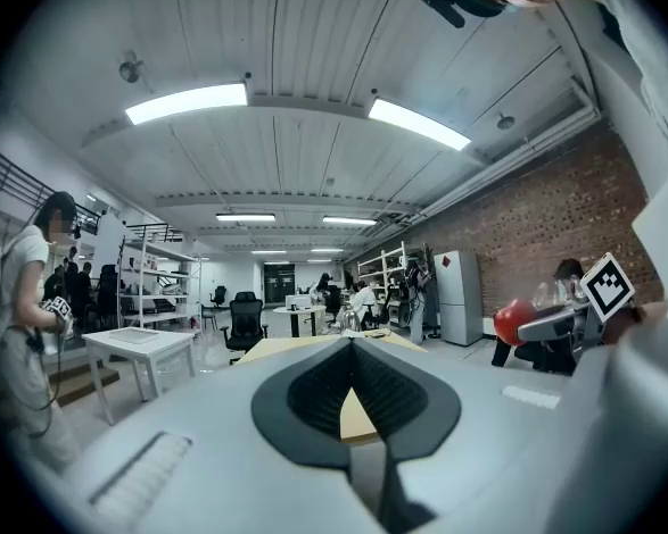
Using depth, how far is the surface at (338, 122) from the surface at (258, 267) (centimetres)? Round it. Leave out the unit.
483

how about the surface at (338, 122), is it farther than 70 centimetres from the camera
Yes

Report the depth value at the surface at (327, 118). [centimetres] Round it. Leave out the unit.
129

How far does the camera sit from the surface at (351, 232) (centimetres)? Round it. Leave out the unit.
499

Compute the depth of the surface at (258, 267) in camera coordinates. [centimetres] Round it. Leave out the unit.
536

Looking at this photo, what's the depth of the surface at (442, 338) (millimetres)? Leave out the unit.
2454

